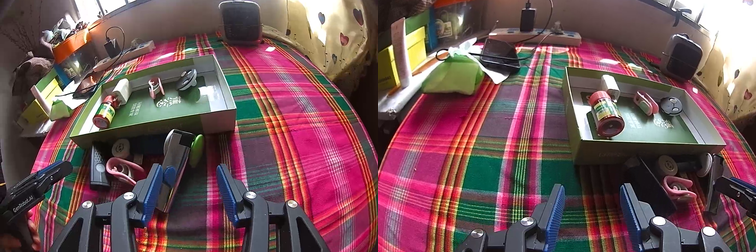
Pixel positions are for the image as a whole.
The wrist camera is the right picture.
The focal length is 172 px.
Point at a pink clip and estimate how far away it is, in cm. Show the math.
Location: (644, 102)
Edge pixels: (636, 92), (656, 113)
Apparent size = sqrt((656 - 636)**2 + (113 - 92)**2) = 29 px
Real size ~ 4.7 cm
Distance from the camera = focal length * real size / apparent size = 172 * 4.7 / 29 = 27.9 cm
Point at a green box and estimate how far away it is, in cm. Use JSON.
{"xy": [647, 147], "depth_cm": 16.7}
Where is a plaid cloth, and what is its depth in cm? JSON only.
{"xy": [480, 150], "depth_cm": 15.0}
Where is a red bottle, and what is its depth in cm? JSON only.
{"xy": [607, 115], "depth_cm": 18.1}
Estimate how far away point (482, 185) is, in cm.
12.8
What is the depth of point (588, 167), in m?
0.170
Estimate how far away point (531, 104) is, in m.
0.213
